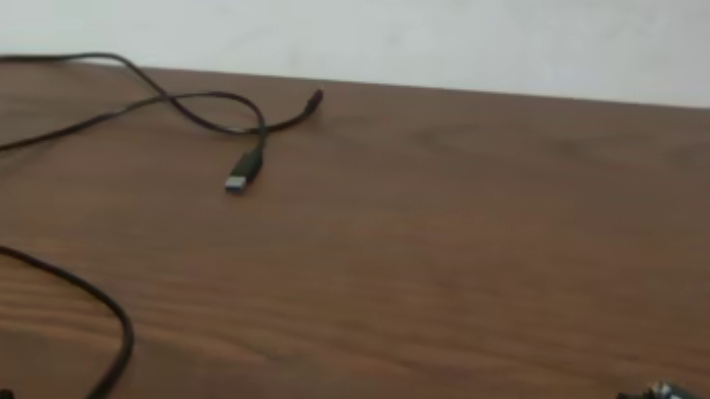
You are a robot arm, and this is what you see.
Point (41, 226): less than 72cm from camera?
yep
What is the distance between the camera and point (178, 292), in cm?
35.4cm
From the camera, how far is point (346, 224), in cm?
42.1cm
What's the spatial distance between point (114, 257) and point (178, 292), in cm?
5.0cm
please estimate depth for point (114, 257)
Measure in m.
0.374m
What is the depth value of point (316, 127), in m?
0.530m
